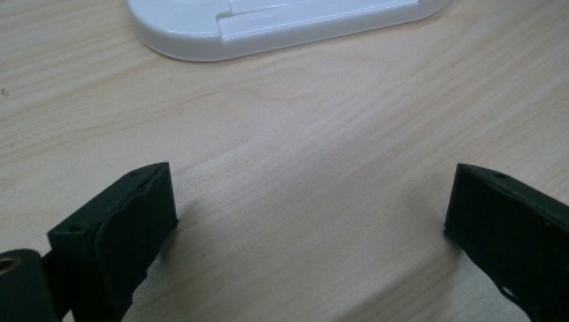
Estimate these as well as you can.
What is the direct line distance between the surface at column 486, row 154 and the surface at column 314, row 160?
[A] 3 centimeters
[B] 25 centimeters
[C] 13 centimeters
[D] 7 centimeters
Answer: D
What distance is the surface at column 525, row 234 from the camera at?
[A] 11 centimeters
[B] 3 centimeters
[C] 6 centimeters
[D] 2 centimeters
Answer: C
camera to the surface at column 250, row 18 distance pls
[A] 22 centimeters
[B] 38 centimeters
[C] 13 centimeters
Answer: C
What's the range from the camera to the surface at column 486, row 154?
[A] 11 centimeters
[B] 20 centimeters
Answer: A
4 centimeters: is the surface at column 401, row 290 farther than that from the camera?
[A] Yes
[B] No
Answer: A
